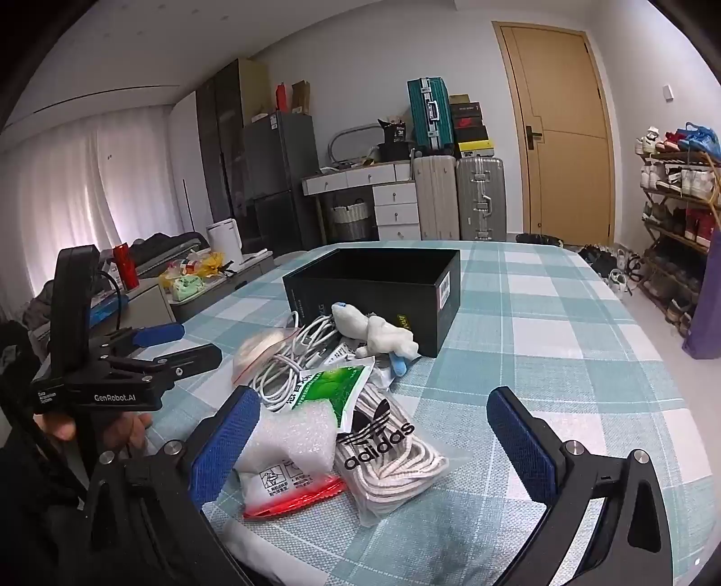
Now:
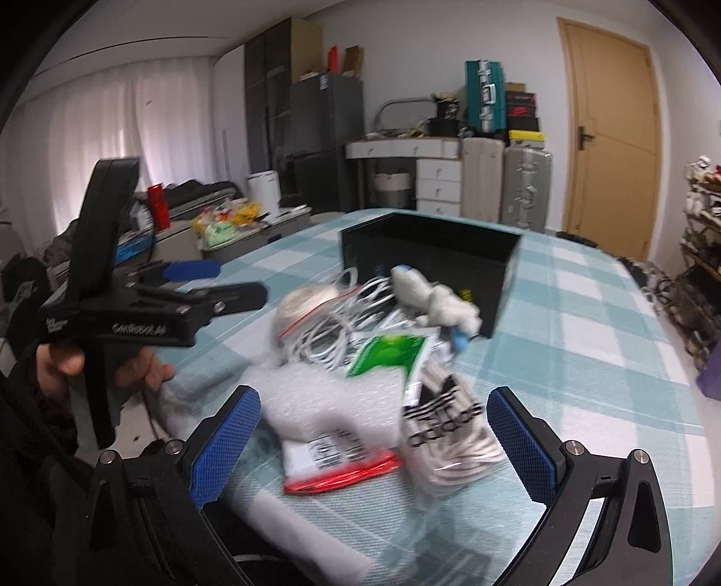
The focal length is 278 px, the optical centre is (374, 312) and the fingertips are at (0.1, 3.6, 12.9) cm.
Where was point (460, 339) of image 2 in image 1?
[399, 363]
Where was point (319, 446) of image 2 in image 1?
[268, 476]
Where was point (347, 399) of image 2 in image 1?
[281, 433]
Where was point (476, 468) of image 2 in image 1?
[409, 484]
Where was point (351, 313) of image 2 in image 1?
[297, 353]
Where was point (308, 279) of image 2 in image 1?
[264, 325]
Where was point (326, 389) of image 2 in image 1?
[265, 425]
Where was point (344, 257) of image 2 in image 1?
[289, 301]
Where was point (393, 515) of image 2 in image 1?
[343, 533]
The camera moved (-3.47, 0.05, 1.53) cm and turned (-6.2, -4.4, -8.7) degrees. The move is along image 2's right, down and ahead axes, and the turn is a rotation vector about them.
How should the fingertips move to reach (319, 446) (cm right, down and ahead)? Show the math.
Same point in image 1: (268, 476)
Lens distortion: too large to triangulate
Depth ≈ 13.0 cm
Right of the camera ≈ -2.8 cm
Down from the camera ≈ 7.0 cm
Offset = (right, down, depth) - fingertips = (-2.8, 7.0, 13.0) - (0.1, 3.6, 12.9) = (-2.9, 3.4, 0.1) cm
Between the fingers? no
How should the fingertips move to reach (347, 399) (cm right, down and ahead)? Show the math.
Same point in image 1: (281, 433)
Lens distortion: too large to triangulate
Depth ≈ 12.7 cm
Right of the camera = (x - centre x) × depth / focal length = (347 - 374) × 12.7 / 278 = -1.2 cm
Down from the camera = (y - centre y) × depth / focal length = (399 - 312) × 12.7 / 278 = 4.0 cm
Offset = (right, down, depth) - fingertips = (-1.2, 4.0, 12.7) - (0.1, 3.6, 12.9) = (-1.3, 0.4, -0.2) cm
Between the fingers? yes
